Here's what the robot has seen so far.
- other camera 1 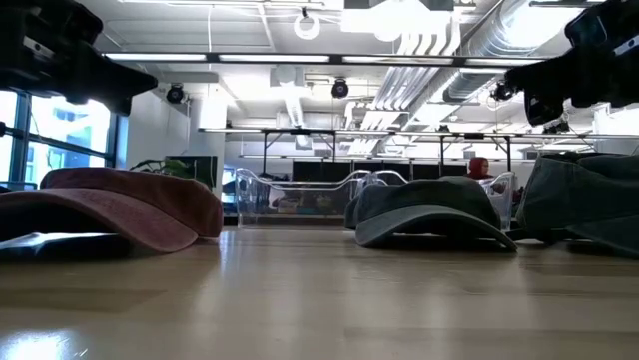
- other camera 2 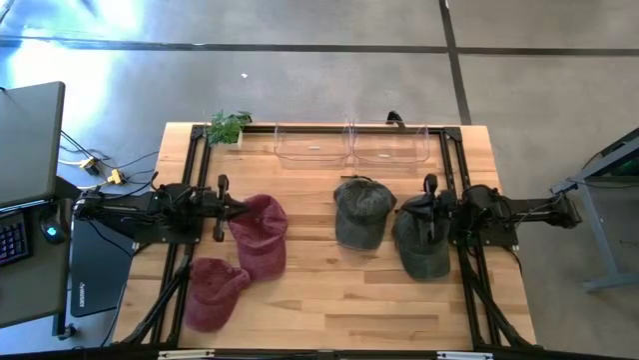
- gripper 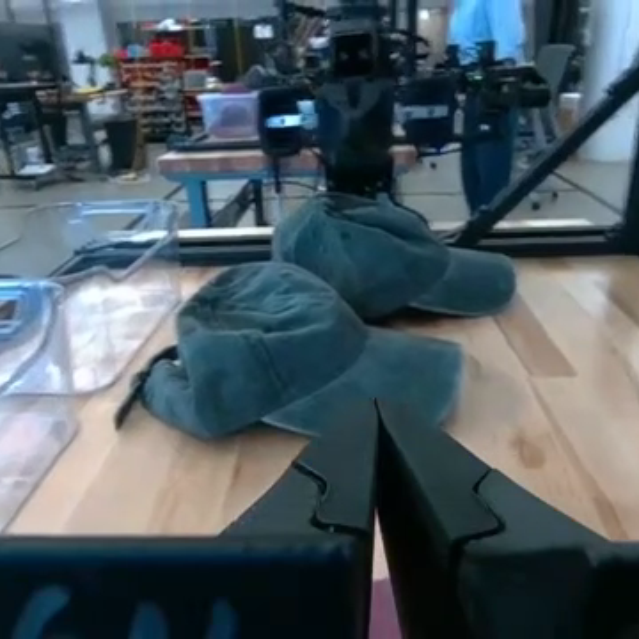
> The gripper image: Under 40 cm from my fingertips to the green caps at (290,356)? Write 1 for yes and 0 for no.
1
